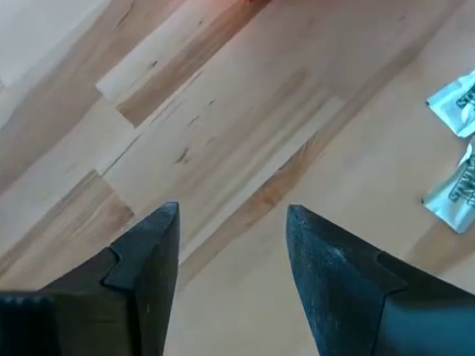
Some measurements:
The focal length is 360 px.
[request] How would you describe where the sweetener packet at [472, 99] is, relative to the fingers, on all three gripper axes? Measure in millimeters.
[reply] 162 mm right / 15 mm up / 132 mm forward.
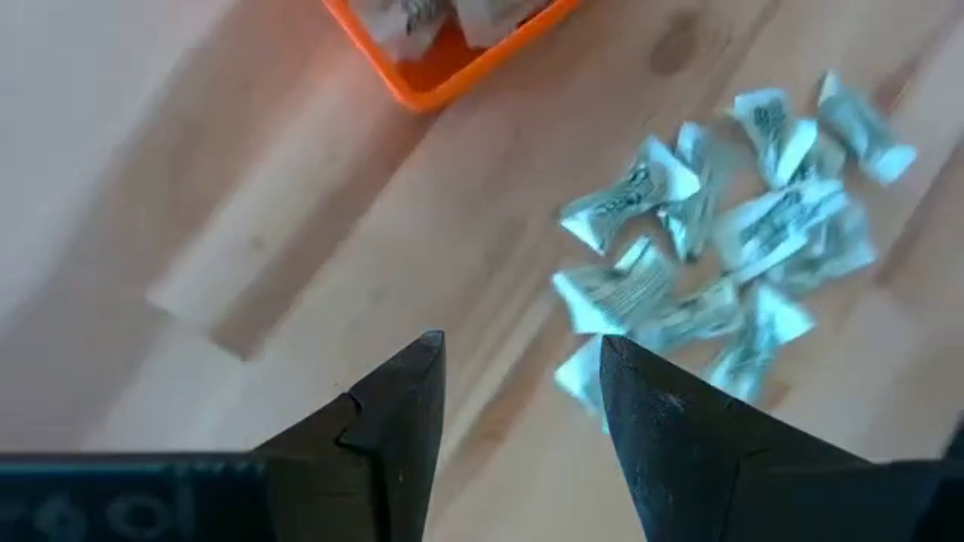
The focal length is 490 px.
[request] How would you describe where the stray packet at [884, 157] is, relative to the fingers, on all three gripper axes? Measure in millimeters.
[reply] 188 mm right / 29 mm up / 150 mm forward.
